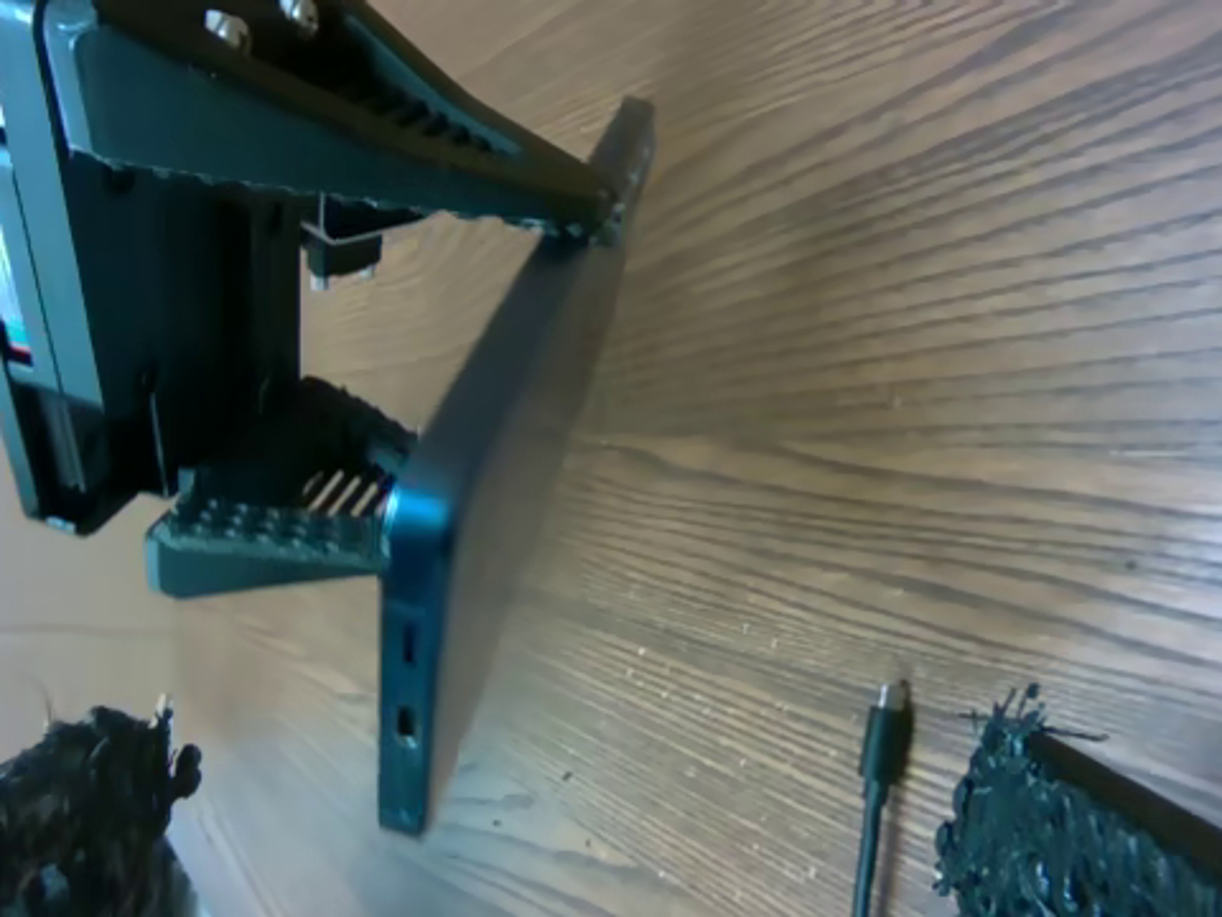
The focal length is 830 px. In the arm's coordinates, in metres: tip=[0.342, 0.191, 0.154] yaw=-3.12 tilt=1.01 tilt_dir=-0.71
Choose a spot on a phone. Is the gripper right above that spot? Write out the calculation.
Phone: at (492, 485)
Where the gripper would land: (1094, 675)
Offset right in the image ~ -0.007 m
Offset up in the image ~ 0.031 m
Image right, in the arm's axes = (cos(yaw), sin(yaw)) = (cos(-3.12), sin(-3.12)) = (-1.000, -0.022)
Image up, in the arm's axes = (-sin(yaw), cos(yaw)) = (0.022, -1.000)
Move = offset right * image right + offset up * image up = -0.007 * (-1.000, -0.022) + 0.031 * (0.022, -1.000) = (0.008, -0.031) m
New position = tip + move = (0.342, 0.191) + (0.008, -0.031) = (0.350, 0.160) m
Length of the move = sqrt(0.008**2 + (-0.031)**2) = 0.032 m
Lined up (within 0.02 m)? 0.032 >= 0.02, so no
